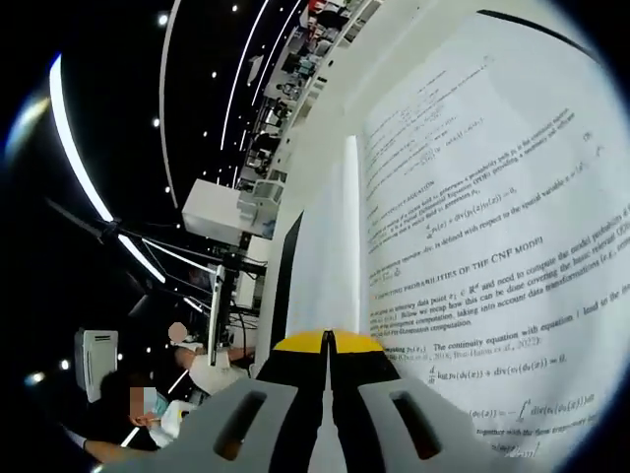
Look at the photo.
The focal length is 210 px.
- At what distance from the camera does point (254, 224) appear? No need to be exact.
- approximately 4152 mm
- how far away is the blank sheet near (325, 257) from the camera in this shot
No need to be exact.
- approximately 191 mm
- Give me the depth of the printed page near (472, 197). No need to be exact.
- approximately 65 mm
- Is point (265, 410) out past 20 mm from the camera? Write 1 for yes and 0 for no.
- 1
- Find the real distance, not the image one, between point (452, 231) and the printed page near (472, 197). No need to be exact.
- approximately 16 mm
